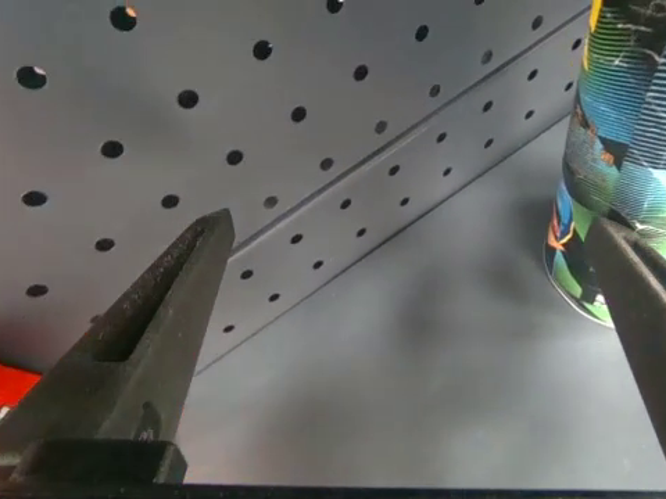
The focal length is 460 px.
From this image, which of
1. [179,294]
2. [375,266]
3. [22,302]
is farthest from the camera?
[375,266]

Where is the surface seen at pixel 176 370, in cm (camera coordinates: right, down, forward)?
(-3.1, 2.5, 9.4)

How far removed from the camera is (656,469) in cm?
14.6

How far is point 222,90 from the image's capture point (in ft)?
0.444

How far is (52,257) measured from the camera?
5.70 inches

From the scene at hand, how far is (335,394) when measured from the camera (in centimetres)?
19.1

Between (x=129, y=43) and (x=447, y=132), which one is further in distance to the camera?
(x=447, y=132)

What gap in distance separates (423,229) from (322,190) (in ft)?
0.211

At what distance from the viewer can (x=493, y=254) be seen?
20.3 centimetres

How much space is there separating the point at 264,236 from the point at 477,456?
0.383 feet

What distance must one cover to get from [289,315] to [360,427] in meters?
0.062

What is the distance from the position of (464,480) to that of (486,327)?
61 mm

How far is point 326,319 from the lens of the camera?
210 mm

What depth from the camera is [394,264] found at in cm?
21.5

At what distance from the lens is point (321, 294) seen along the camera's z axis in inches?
8.57

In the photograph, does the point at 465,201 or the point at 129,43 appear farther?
the point at 465,201

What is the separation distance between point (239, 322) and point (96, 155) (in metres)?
0.098

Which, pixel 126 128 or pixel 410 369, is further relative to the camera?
pixel 410 369

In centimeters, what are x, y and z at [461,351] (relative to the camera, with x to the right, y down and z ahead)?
(5.4, 4.3, 18.5)

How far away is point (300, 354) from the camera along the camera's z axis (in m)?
0.205

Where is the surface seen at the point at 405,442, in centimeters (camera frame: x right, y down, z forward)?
(2.9, 7.5, 17.3)

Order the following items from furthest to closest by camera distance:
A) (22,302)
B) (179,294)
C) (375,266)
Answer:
1. (375,266)
2. (22,302)
3. (179,294)

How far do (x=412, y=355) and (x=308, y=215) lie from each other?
0.241 ft
